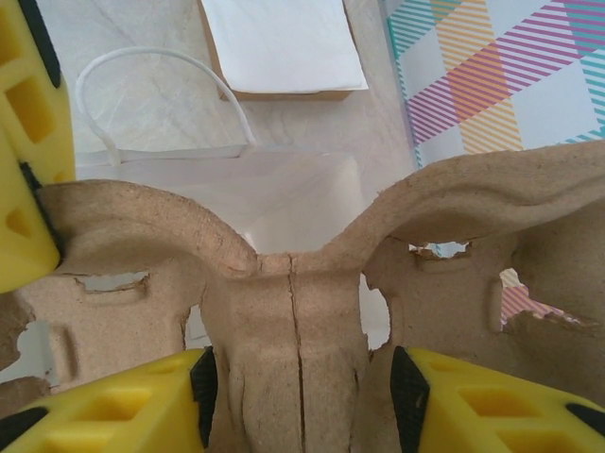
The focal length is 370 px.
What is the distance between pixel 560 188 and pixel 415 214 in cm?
3.1

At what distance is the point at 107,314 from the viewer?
111mm

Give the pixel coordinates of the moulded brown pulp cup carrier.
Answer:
(292, 283)

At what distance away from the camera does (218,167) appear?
21.3 cm

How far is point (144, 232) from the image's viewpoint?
0.245 feet

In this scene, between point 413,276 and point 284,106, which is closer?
point 413,276

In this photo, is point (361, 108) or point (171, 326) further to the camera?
point (361, 108)

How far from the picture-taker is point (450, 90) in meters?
0.599

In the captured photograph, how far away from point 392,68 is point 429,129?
0.138 m

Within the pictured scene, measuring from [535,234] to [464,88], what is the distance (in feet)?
1.788

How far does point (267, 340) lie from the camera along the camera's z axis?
0.081m

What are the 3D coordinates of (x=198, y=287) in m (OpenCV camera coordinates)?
(-0.030, 0.018, 0.111)

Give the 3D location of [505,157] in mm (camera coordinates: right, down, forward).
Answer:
(42, -14, 75)

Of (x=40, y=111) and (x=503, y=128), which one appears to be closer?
(x=40, y=111)

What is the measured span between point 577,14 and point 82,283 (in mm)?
583

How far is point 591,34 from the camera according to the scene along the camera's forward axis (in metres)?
0.429

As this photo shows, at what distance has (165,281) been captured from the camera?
4.35 inches

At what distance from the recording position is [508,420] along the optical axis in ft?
0.191
